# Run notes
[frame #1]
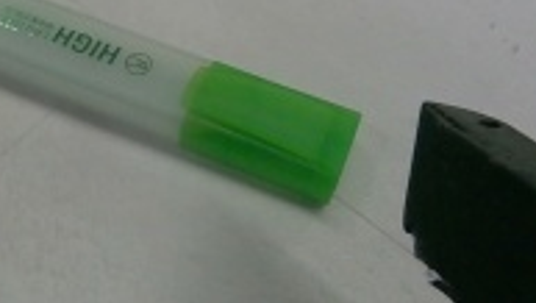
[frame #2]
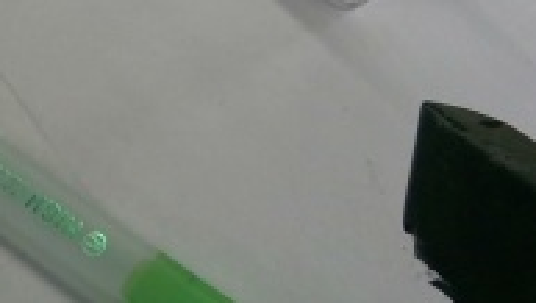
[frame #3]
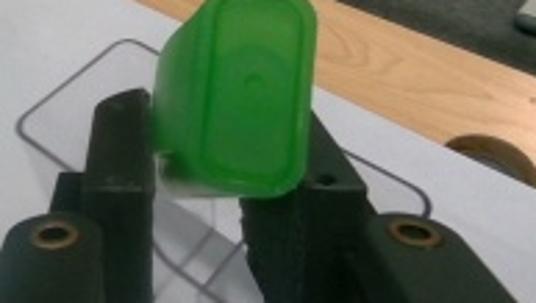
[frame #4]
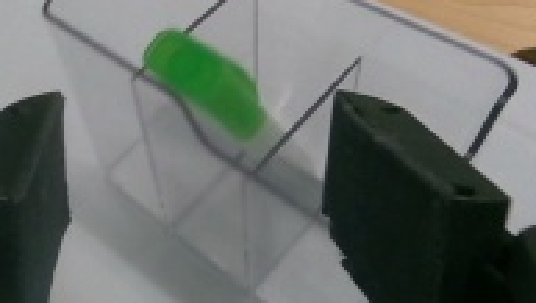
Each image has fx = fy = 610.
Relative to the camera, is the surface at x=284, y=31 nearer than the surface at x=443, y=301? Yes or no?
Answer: No
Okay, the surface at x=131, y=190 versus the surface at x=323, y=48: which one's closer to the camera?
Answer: surface at x=323, y=48
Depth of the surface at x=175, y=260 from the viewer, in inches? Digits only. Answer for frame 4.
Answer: 9.6
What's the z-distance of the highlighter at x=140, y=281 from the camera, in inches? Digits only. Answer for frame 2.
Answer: 7.0
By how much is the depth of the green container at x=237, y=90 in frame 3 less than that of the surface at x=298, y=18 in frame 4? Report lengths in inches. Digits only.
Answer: 4.9
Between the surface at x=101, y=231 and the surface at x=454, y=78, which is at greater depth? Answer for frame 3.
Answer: surface at x=454, y=78
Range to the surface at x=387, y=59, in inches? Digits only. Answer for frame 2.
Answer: 9.9
